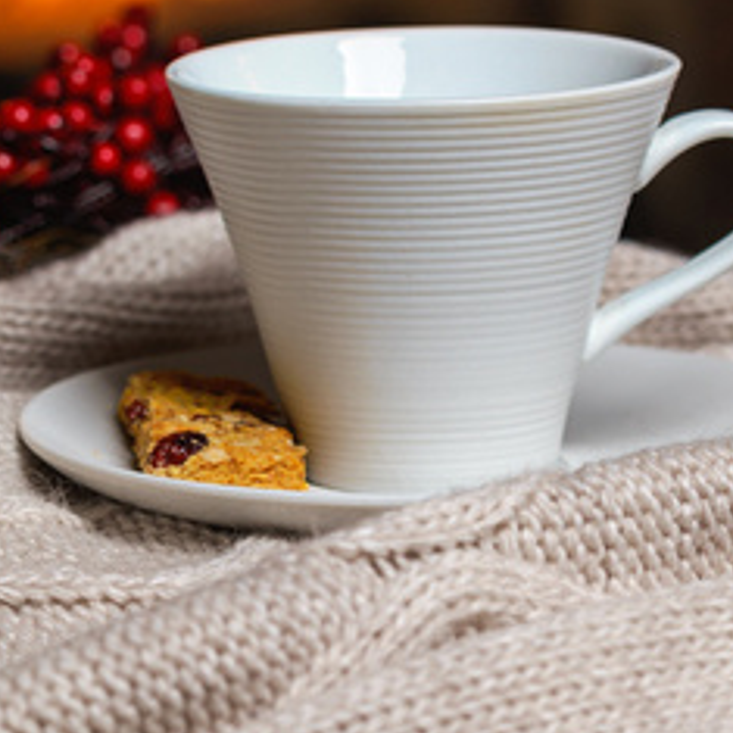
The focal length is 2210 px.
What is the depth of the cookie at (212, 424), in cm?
53.5
